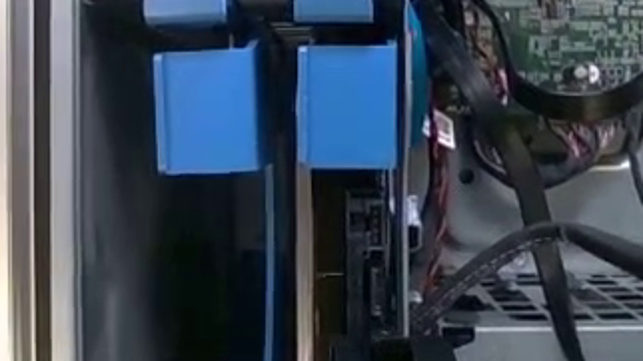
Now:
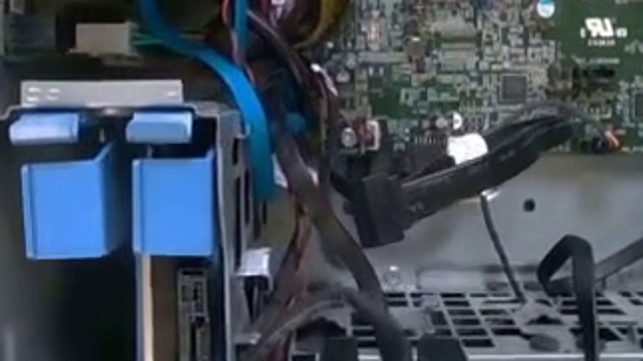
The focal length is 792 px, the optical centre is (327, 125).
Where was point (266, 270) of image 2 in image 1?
[417, 221]
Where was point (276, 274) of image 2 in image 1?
[418, 232]
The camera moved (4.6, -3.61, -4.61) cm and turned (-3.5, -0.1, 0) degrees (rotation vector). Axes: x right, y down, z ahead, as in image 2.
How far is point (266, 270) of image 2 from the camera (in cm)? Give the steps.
Same point in image 1: (417, 221)
Lens distortion: small
Without the rotation = (417, 221) rotated by (3.5, 0.1, 0) degrees = (418, 172)
Parallax in x = 418 - 266 = 152 px
Pixels from centre = 418 - 327 = 91 px
Depth = (focal length * move right - pixels from centre * move ahead) / parallax = (792 * 4.6 - 91 * (-4.61)) / 152 = (3643.2 - (-419.51)) / 152 = 4062.71 / 152 = 26.7 cm
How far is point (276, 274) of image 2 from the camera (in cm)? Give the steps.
Same point in image 1: (418, 232)
Lens distortion: small
Without the rotation = (418, 232) rotated by (3.5, 0.1, 0) degrees = (419, 183)
Parallax in x = 419 - 276 = 143 px
Pixels from centre = 419 - 327 = 92 px
Depth = (focal length * move right - pixels from centre * move ahead) / parallax = (792 * 4.6 - 92 * (-4.61)) / 143 = (3643.2 - (-424.12)) / 143 = 4067.32 / 143 = 28.4 cm
